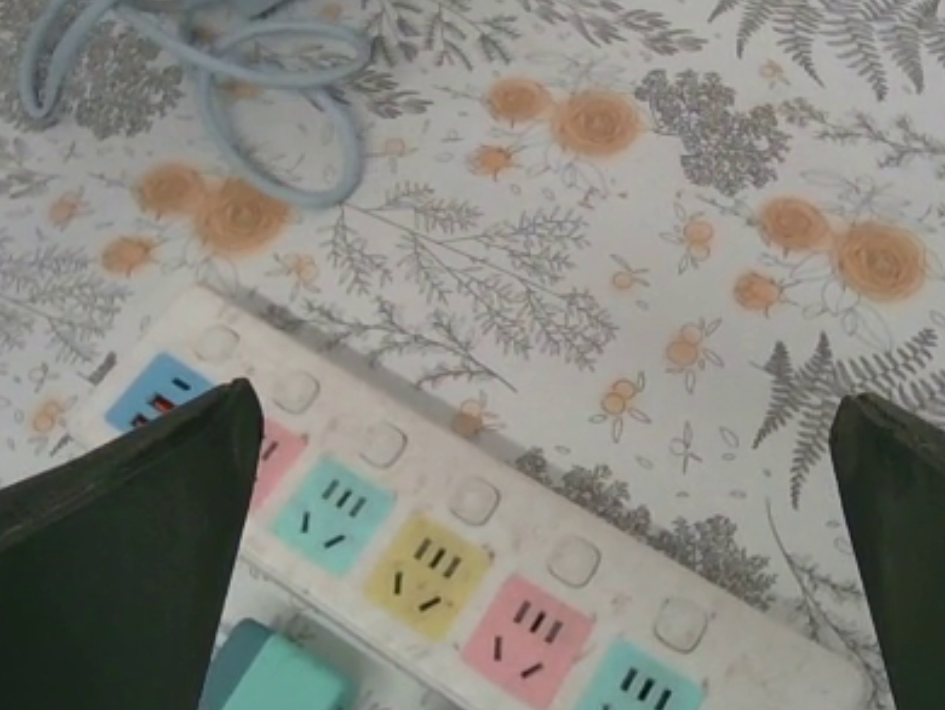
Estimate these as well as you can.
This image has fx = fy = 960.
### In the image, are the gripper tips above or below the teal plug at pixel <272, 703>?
above

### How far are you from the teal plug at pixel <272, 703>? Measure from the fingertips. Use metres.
approximately 0.226 m

